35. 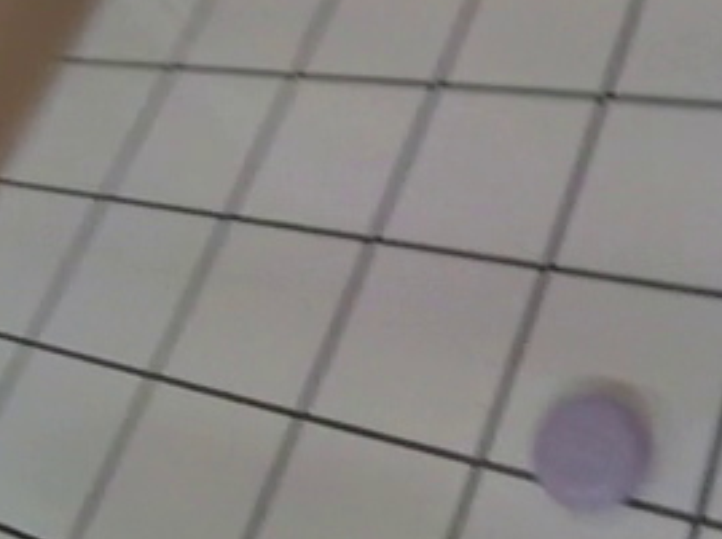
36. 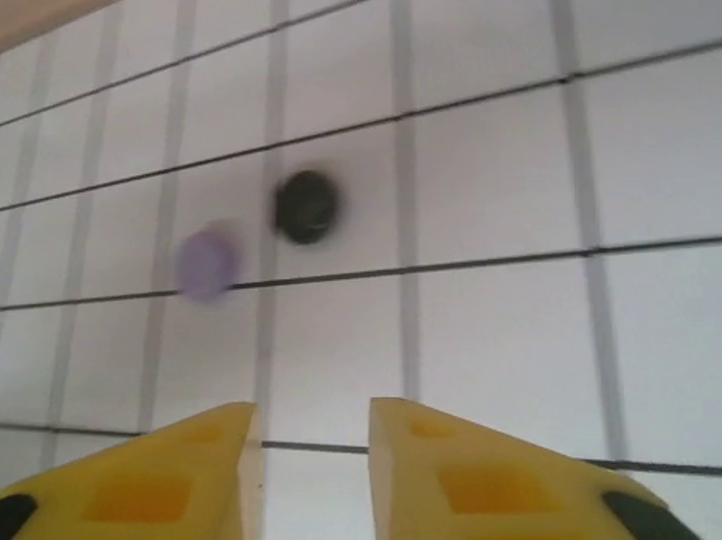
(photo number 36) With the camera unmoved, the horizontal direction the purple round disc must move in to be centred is right.
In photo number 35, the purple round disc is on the right.
